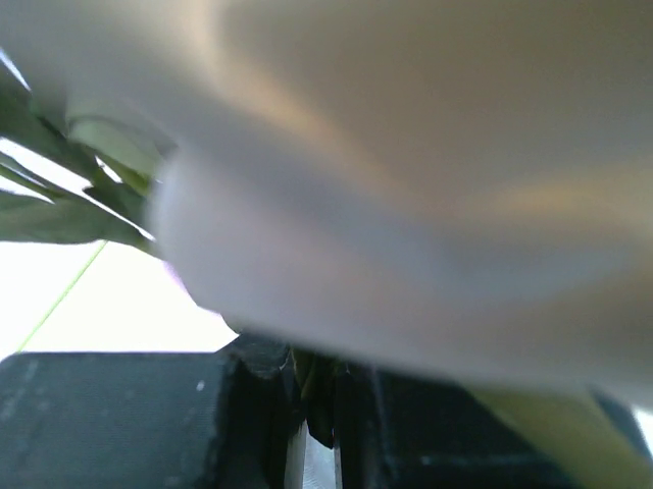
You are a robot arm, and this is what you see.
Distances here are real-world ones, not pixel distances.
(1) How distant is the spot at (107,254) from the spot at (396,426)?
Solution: 56.8 cm
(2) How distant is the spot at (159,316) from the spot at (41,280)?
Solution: 18.2 cm
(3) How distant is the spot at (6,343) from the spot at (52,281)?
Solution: 8.4 cm
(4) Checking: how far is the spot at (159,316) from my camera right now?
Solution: 45.4 cm
